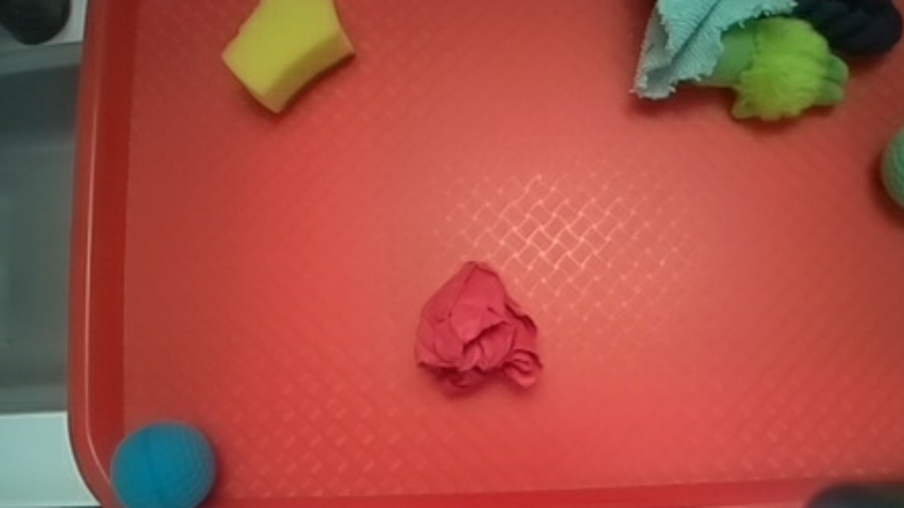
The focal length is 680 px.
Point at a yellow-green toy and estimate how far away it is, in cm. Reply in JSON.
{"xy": [784, 68], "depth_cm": 27.6}
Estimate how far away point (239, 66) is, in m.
0.272
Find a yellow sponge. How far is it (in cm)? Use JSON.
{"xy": [286, 37], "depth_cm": 27.5}
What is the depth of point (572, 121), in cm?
30.3
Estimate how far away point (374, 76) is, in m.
0.303
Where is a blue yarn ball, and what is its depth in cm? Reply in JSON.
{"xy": [164, 470], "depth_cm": 25.9}
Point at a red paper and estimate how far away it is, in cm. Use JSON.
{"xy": [474, 329], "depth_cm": 25.4}
